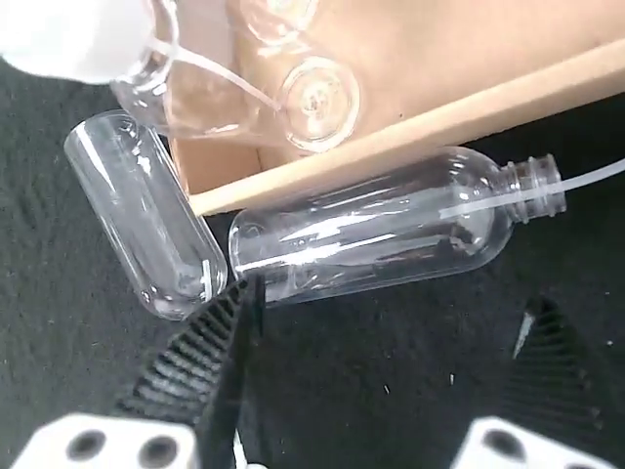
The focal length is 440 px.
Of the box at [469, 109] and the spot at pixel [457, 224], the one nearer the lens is the box at [469, 109].
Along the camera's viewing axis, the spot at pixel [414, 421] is 187 mm out.
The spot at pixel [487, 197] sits 142 mm from the camera.
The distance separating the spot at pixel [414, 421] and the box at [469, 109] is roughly 132 mm.
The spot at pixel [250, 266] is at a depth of 184 mm.
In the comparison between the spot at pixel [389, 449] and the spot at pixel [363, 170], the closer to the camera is the spot at pixel [363, 170].
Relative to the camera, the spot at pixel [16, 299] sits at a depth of 335 mm.
